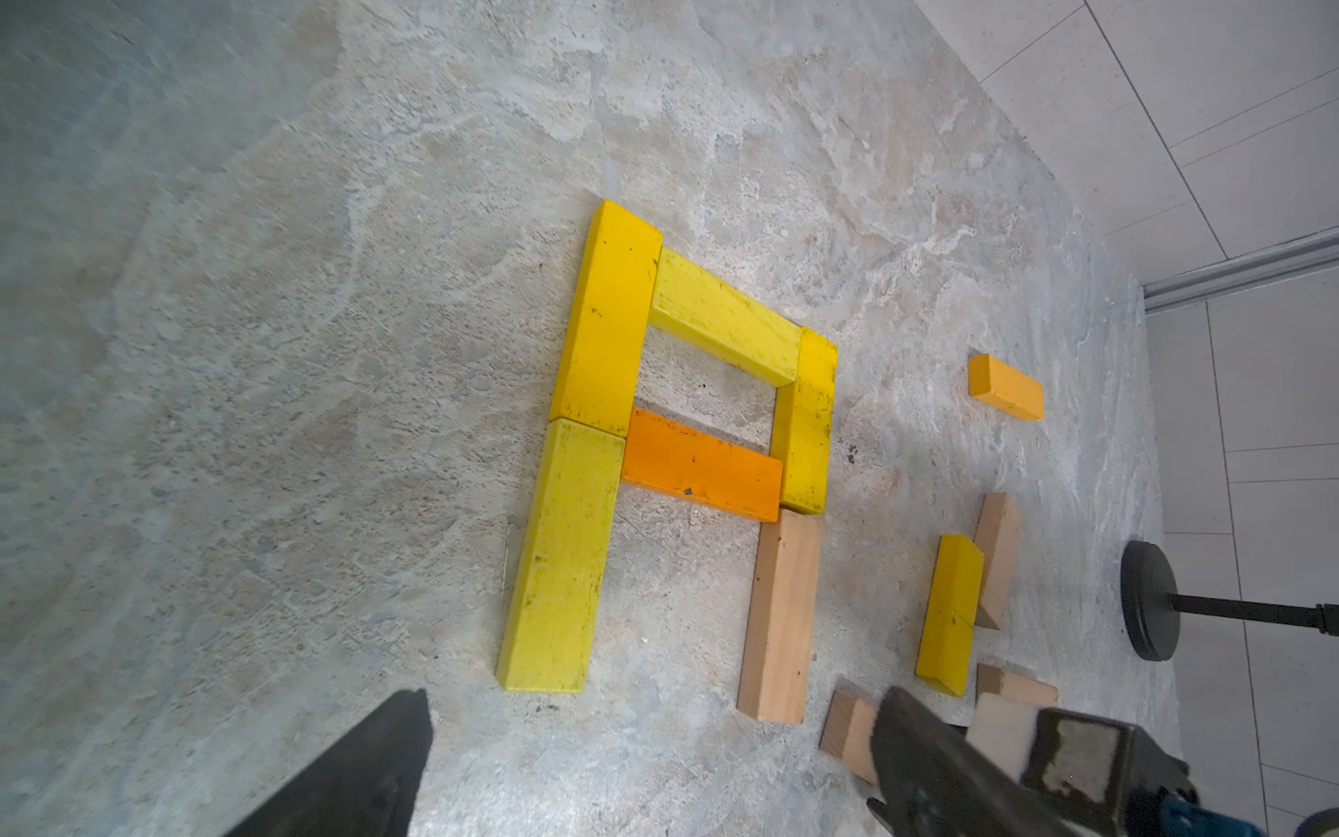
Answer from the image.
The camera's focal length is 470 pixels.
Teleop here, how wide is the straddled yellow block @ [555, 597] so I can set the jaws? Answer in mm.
29 millimetres.

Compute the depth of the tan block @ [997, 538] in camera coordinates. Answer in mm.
319 millimetres.

